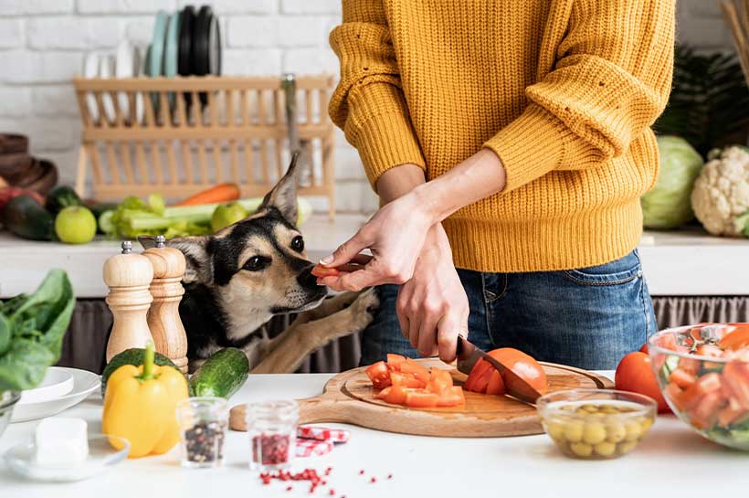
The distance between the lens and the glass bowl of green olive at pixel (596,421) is 1.31 metres.
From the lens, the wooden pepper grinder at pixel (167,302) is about 1.55 metres away.
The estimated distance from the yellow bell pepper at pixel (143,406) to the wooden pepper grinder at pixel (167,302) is 0.23 metres.
